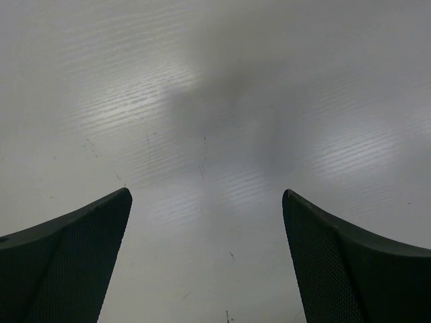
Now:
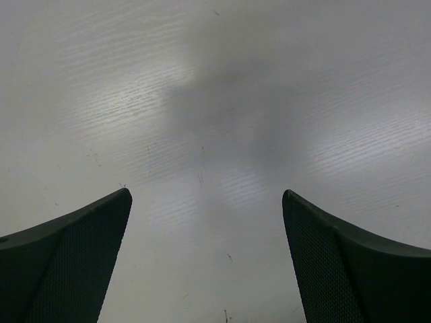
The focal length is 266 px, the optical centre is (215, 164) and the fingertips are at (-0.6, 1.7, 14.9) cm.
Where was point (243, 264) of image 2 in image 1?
[245, 264]
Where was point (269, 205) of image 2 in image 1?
[271, 205]
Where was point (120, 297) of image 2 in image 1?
[119, 297]
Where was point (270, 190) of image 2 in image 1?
[272, 190]
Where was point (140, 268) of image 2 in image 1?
[139, 267]
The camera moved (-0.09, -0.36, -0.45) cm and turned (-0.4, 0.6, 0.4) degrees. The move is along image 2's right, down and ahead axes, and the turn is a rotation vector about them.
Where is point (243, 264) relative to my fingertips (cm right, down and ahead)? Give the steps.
In image 1: (245, 264)
Lens distortion: small
Corrected for the turn = (245, 264) rotated by (0.4, -0.6, -0.4) degrees = (243, 262)
Disparity in y = 262 - 264 = -2 px, too small to triangulate
Depth by eye ≈ 31.4 cm
Right of the camera ≈ 3.3 cm
Down from the camera ≈ 12.0 cm
Offset = (right, down, depth) - fingertips = (3.3, 12.0, 31.4) - (-0.6, 1.7, 14.9) = (3.9, 10.3, 16.5) cm
Is that point where the fingertips would close? no
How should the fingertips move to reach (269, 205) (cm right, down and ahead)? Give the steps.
In image 1: (271, 205)
Lens distortion: small
Corrected for the turn = (271, 205) rotated by (0.4, -0.6, -0.4) degrees = (268, 203)
Disparity in y = 203 - 205 = -2 px, too small to triangulate
Depth by eye ≈ 28.8 cm
Right of the camera = (x - centre x) · depth / focal length = (269 - 215) · 28.8 / 266 = 5.8 cm
Down from the camera = (y - centre y) · depth / focal length = (205 - 164) · 28.8 / 266 = 4.4 cm
Offset = (right, down, depth) - fingertips = (5.8, 4.4, 28.8) - (-0.6, 1.7, 14.9) = (6.4, 2.7, 13.9) cm
Is that point where the fingertips would close? no
